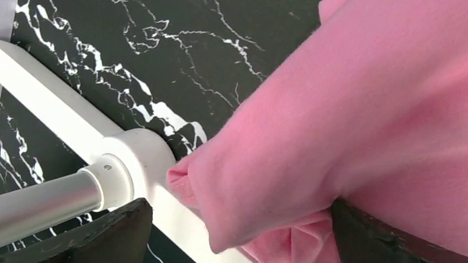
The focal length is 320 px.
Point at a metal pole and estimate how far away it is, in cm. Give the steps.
Position in the image: (18, 214)
Opposite edges: (28, 187), (45, 228)
Size in the image = √((45 − 28)² + (228 − 187)²) = 44 px
Physical size ≈ 2.2 cm
Depth = focal length × physical size ÷ size in the image = 320 × 2.2 ÷ 44 = 16.0 cm
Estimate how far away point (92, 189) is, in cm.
17.6
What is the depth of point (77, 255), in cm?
8.8
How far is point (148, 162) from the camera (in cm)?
18.9
